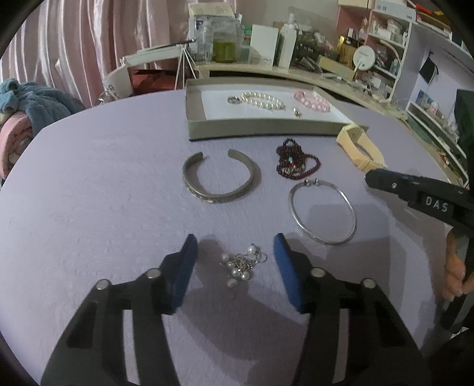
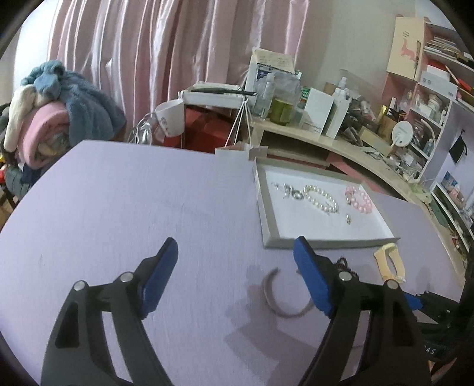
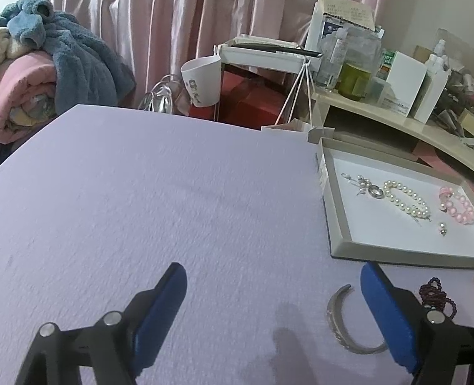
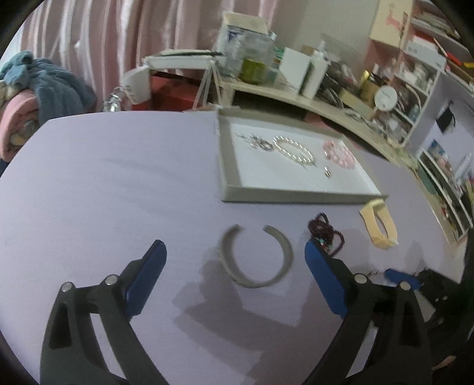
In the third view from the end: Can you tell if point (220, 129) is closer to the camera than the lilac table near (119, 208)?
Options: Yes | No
No
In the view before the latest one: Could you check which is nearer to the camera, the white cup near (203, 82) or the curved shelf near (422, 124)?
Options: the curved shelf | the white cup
the white cup
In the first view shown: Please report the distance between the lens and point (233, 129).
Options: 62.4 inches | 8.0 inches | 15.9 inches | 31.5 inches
8.0 inches
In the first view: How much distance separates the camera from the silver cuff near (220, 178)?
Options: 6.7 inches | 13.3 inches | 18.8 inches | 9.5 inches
6.7 inches
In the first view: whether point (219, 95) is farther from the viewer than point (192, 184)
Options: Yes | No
Yes
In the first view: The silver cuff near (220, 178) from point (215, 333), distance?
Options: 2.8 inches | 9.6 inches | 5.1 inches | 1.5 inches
5.1 inches
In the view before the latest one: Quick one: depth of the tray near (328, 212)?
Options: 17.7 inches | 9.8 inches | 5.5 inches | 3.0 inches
9.8 inches
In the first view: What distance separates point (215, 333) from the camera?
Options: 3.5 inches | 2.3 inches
3.5 inches
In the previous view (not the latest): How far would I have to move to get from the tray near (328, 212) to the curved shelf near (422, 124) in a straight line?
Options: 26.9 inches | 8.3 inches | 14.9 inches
26.9 inches
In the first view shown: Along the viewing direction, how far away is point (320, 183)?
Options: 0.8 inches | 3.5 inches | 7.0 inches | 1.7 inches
7.0 inches
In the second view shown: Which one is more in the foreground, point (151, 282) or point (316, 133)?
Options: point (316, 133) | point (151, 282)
point (151, 282)
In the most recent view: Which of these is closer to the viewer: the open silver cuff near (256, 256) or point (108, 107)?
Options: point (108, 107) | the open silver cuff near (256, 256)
the open silver cuff near (256, 256)
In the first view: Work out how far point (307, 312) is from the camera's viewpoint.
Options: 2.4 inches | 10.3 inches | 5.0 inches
2.4 inches
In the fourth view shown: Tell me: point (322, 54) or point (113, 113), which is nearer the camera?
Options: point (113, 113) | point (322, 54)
point (113, 113)
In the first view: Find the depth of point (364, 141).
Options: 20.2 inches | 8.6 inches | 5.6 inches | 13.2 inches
8.6 inches
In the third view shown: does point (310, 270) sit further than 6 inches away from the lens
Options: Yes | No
Yes
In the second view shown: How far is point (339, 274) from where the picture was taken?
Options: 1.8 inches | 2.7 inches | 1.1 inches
2.7 inches
